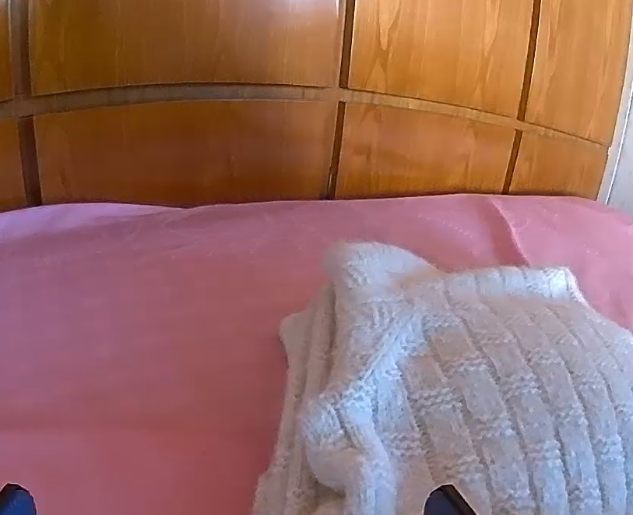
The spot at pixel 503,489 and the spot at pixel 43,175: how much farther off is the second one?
Roughly 13.1 in.

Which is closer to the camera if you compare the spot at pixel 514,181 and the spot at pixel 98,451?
The spot at pixel 98,451.

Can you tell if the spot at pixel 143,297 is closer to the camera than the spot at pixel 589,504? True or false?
False.

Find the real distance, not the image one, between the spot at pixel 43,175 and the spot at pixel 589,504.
Roughly 22.9 in.

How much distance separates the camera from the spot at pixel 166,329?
Roughly 13.2 in.

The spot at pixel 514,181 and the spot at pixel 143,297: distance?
Roughly 29.0 in.

